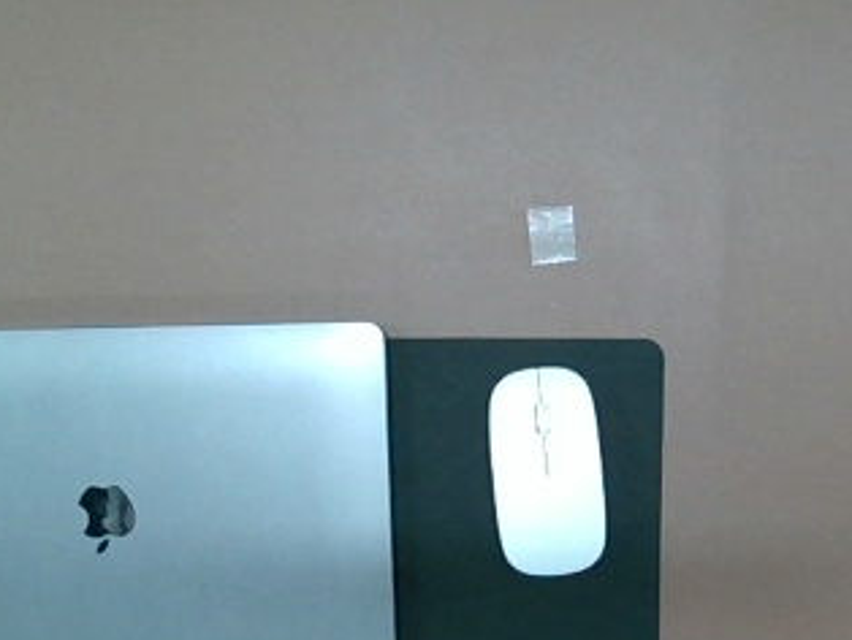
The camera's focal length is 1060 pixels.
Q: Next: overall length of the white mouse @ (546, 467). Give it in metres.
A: 0.113
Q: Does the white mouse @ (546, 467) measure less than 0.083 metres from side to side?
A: Yes.
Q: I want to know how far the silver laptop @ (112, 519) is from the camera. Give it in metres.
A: 0.567
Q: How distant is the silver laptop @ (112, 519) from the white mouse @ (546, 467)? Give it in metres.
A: 0.236
